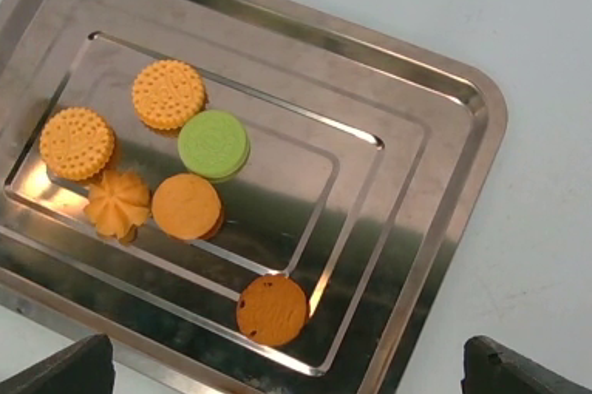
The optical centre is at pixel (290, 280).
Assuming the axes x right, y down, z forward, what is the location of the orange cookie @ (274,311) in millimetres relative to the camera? (-9, 18, 360)
